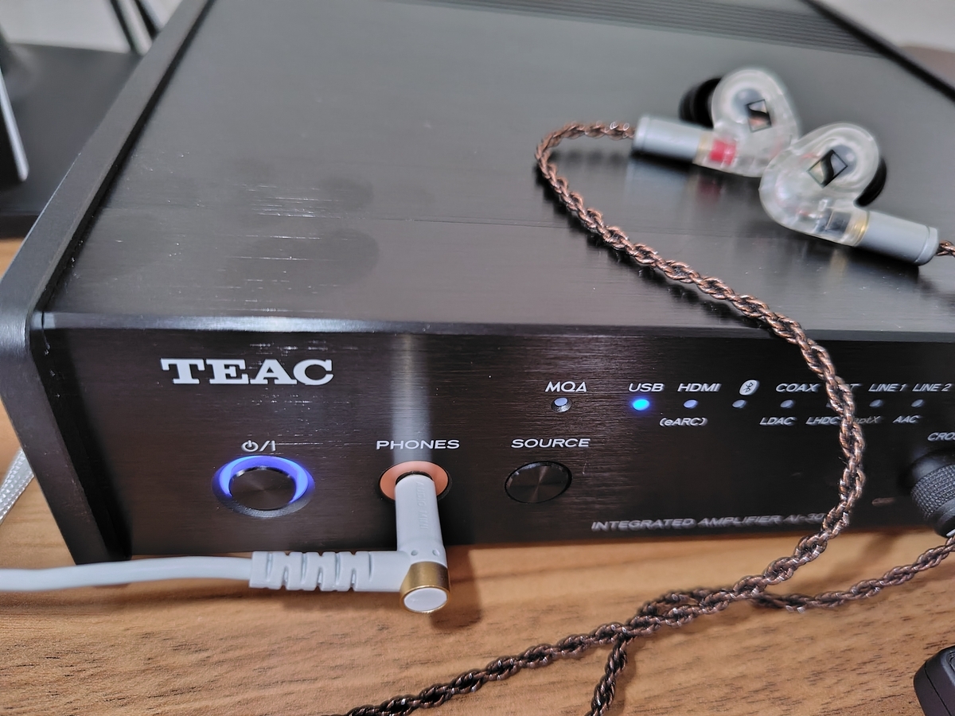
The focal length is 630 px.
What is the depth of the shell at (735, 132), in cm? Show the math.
Endpoints: (633, 148), (777, 77)
True span: about 3.3 cm
Span in pixels = sqrt((777 - 633)^2 + (148 - 77)^2) = 161 px
Distance = focal length * true span / span in pixels = 630 * 3.3 / 161 = 12.9 cm
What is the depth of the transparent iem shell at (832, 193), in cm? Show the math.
Endpoints: (759, 183), (939, 234)
True span: about 3.4 cm
Span in pixels = sqrt((939 - 759)^2 + (234 - 183)^2) = 187 px
Distance = focal length * true span / span in pixels = 630 * 3.4 / 187 = 11.5 cm
